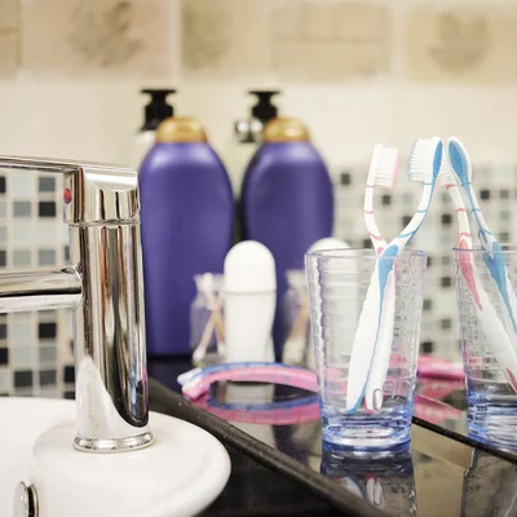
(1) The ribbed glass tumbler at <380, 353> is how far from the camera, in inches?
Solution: 34.7 inches
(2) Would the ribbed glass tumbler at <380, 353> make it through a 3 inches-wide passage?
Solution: Yes
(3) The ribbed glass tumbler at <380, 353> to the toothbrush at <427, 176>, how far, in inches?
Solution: 4.5 inches
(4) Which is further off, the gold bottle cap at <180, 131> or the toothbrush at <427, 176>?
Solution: The gold bottle cap
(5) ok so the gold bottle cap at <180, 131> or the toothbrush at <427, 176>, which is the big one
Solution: The toothbrush
